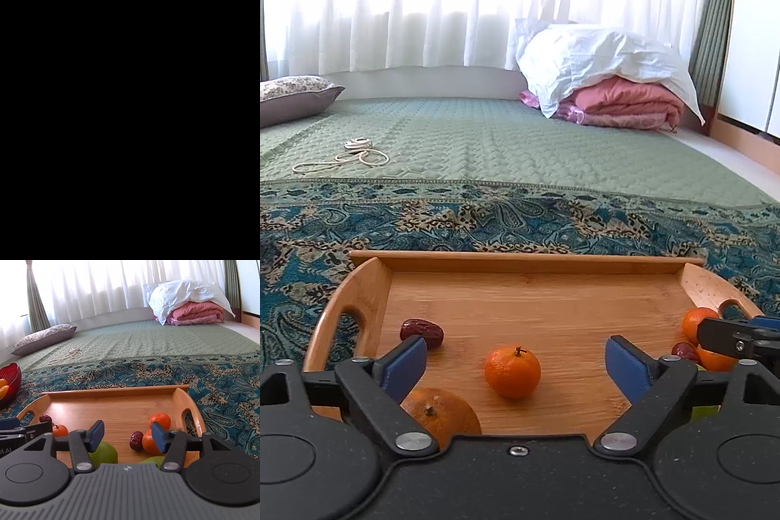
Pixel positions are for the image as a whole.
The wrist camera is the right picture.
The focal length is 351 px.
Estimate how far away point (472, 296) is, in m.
0.303
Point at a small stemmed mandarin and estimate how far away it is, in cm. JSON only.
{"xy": [512, 372], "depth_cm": 20.8}
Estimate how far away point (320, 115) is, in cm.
103.7
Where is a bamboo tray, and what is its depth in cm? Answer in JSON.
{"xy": [534, 260], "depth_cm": 33.5}
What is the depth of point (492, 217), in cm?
44.3
